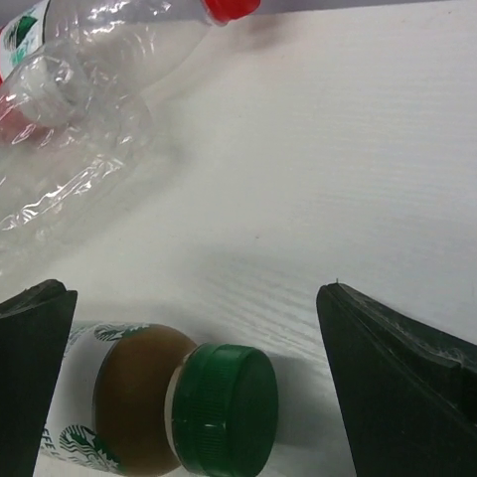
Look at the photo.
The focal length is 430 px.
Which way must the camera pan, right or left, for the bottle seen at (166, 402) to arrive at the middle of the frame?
left
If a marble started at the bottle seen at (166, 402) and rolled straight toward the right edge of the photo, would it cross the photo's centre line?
yes
